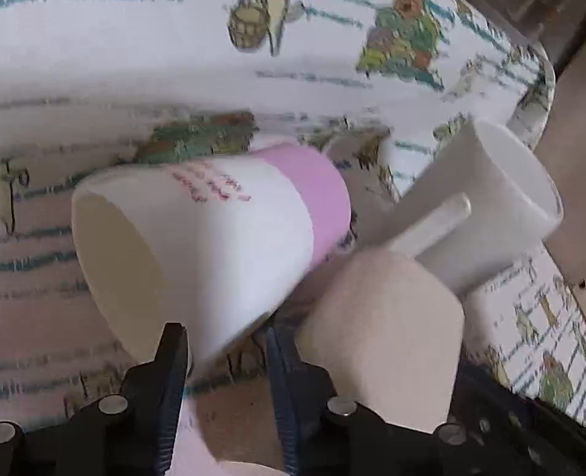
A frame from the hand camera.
Depth reading at the surface at (424, 372) (metres)? Approx. 0.125 m.
At which pixel can you see a beige cup, and how far away, in metres? (385, 325), 0.131 m
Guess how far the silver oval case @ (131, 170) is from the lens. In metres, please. No silver oval case in this image.
